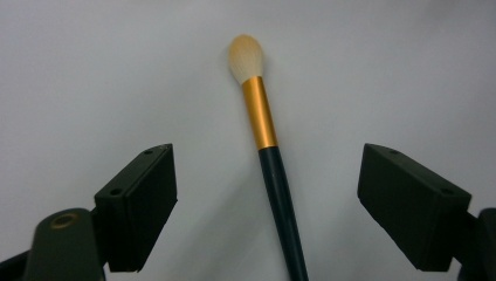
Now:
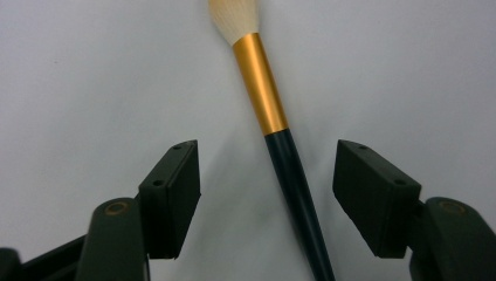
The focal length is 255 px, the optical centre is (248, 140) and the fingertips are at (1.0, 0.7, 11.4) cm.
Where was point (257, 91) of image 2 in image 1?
[257, 117]
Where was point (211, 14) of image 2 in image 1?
[228, 62]
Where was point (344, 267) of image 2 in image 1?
out of view
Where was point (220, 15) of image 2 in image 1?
[235, 62]
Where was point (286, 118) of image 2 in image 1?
[276, 139]
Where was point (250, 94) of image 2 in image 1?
[251, 119]
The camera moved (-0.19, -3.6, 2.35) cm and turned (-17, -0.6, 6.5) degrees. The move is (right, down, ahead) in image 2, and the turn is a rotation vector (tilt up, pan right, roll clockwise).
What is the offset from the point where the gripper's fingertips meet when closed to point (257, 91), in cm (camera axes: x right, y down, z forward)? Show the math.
Same point in image 1: (257, 117)
Lens distortion: small
Corrected for the turn = (257, 117) rotated by (17, 0.6, -6.5) degrees = (253, 35)
Parallax in y = 35 − 91 = -56 px
Pixels from centre = 35 − 140 = -105 px
Depth = (focal length × move down − pixels from centre × move ahead) ÷ parallax = (255 × (-3.6) − (-105) × 2.35) ÷ (-56) = (-918 − (-246.75)) ÷ (-56) = -671.25 ÷ (-56) = 12.0 cm
Right of the camera = (x − centre x) × depth ÷ focal length = (257 − 248) × 12.0 ÷ 255 = 0.4 cm
Down from the camera = (y − centre y) × depth ÷ focal length = (91 − 140) × 12.0 ÷ 255 = -2.3 cm
Offset = (right, down, depth) − fingertips = (0.4, -2.3, 12.0) − (1.0, 0.7, 11.4) = (-0.6, -3.0, 0.6) cm
Between the fingers? no
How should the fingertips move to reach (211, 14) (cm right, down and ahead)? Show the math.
Same point in image 1: (228, 62)
Lens distortion: small
Corrected for the turn = (228, 62) rotated by (17, 0.6, -6.5) degrees = (213, -28)
Parallax in y = -28 − 14 = -42 px
Pixels from centre = -28 − 140 = -168 px
Depth = (focal length × move down − pixels from centre × move ahead) ÷ parallax = (255 × (-3.6) − (-168) × 2.35) ÷ (-42) = (-918 − (-394.8)) ÷ (-42) = -523.2 ÷ (-42) = 12.5 cm
Right of the camera = (x − centre x) × depth ÷ focal length = (211 − 248) × 12.5 ÷ 255 = -1.8 cm
Down from the camera = (y − centre y) × depth ÷ focal length = (14 − 140) × 12.5 ÷ 255 = -6.2 cm
Offset = (right, down, depth) − fingertips = (-1.8, -6.2, 12.5) − (1.0, 0.7, 11.4) = (-2.8, -6.9, 1.1) cm
Between the fingers? no
